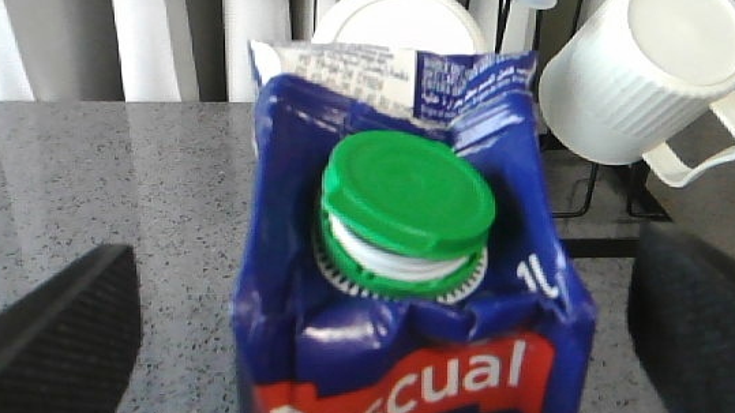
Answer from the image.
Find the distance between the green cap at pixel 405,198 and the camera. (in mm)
Approximately 111 millimeters
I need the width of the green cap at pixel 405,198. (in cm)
Approximately 3 centimeters
